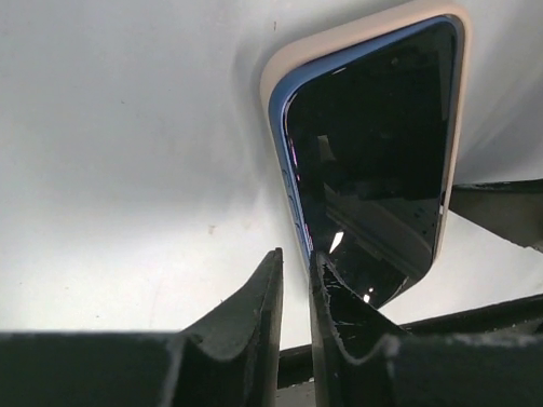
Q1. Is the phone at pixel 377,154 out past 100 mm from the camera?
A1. yes

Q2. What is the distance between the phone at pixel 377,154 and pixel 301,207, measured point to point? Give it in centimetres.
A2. It's about 3.3 cm.

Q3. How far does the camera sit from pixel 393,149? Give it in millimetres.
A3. Maybe 152 mm.

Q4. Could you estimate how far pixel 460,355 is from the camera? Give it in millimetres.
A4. Close to 32 mm.

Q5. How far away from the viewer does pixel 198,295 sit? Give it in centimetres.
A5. The camera is 18.5 cm from pixel 198,295.

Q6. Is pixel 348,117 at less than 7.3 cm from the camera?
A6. no

